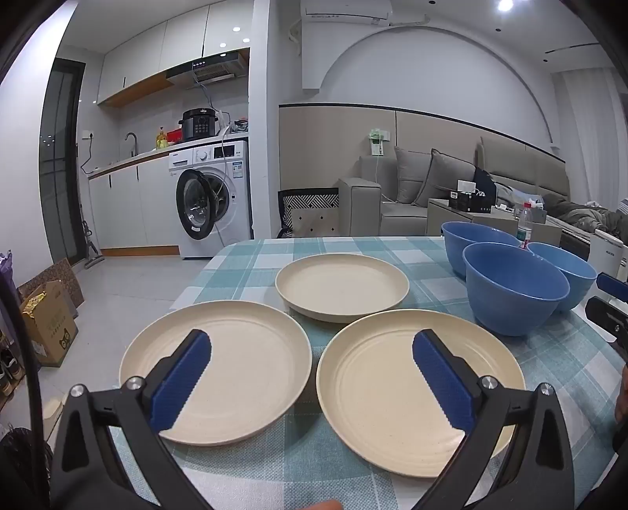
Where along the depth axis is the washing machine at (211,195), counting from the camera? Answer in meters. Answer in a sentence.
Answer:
The z-distance from the camera to the washing machine at (211,195) is 1.33m.
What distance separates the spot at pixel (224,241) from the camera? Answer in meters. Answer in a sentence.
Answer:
The camera is separated from the spot at pixel (224,241) by 1.66m.
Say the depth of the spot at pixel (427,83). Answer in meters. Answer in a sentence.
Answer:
The scene depth at the spot at pixel (427,83) is 1.65m.
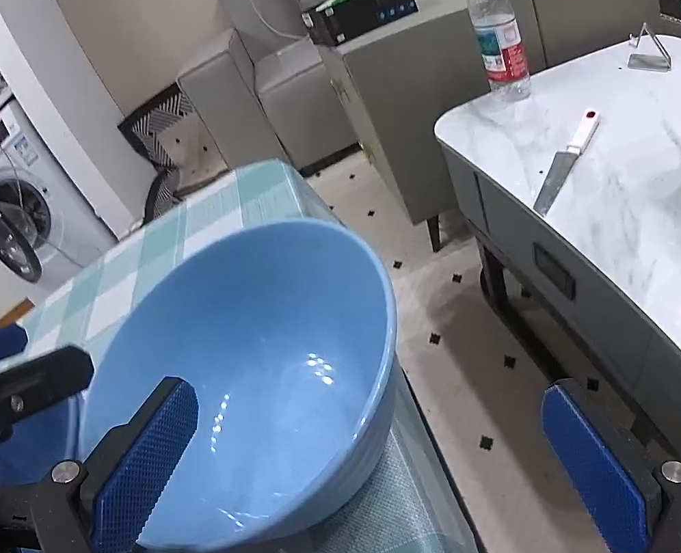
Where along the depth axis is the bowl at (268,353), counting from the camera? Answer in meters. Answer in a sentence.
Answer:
The z-distance from the camera to the bowl at (268,353) is 0.24m.
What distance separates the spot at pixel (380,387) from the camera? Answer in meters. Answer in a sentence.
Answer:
The camera is separated from the spot at pixel (380,387) by 0.13m.
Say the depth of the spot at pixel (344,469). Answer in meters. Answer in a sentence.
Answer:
The scene depth at the spot at pixel (344,469) is 0.12m.
